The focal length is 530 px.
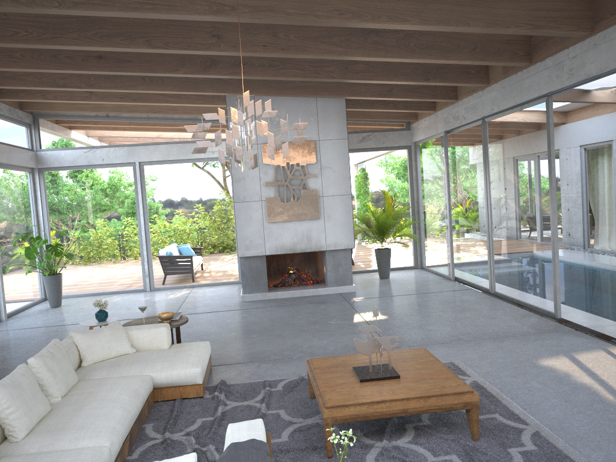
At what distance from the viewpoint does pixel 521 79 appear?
22.0 feet

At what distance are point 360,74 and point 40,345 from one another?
18.5 ft

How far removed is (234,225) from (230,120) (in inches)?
113

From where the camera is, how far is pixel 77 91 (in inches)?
362

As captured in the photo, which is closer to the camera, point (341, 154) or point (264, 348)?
point (264, 348)

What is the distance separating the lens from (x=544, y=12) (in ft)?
17.1

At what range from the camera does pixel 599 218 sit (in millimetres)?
12222

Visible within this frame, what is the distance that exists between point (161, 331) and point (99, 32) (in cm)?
338

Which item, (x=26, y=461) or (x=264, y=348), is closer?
(x=26, y=461)

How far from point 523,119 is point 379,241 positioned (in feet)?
13.9

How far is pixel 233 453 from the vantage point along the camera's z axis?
2505 mm

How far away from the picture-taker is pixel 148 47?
19.7 ft

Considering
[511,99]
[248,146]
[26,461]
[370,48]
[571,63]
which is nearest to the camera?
[26,461]

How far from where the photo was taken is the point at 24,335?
7.75m

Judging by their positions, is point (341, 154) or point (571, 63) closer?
point (571, 63)

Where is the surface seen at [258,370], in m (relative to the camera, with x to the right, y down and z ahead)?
(-0.50, 1.41, 5.41)

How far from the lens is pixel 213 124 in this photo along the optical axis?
11101 mm

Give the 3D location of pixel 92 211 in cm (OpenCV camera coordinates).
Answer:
(-442, -40, 1096)

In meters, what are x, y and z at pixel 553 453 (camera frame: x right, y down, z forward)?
(1.53, 1.39, 3.33)

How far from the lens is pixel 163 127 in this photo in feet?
36.1

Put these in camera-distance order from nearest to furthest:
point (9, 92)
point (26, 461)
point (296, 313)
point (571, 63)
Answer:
point (26, 461)
point (571, 63)
point (296, 313)
point (9, 92)

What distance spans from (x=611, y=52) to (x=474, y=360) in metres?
3.23

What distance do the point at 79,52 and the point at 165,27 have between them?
1751 millimetres
